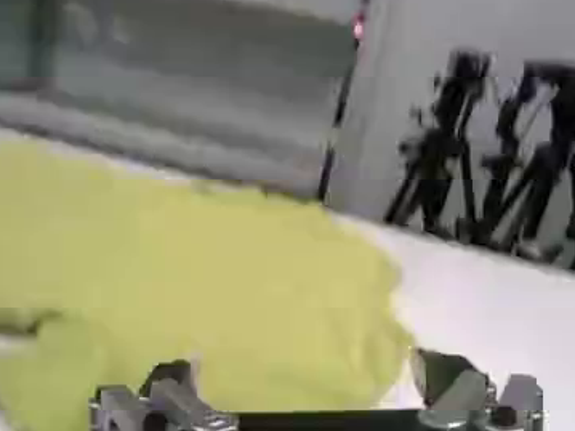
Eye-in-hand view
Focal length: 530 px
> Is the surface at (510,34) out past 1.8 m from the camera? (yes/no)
no
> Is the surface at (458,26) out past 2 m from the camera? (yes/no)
no
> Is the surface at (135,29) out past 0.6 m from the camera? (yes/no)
yes
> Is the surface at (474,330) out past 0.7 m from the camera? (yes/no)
no
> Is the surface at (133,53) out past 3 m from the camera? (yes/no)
no
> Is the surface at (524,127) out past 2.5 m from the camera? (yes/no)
no
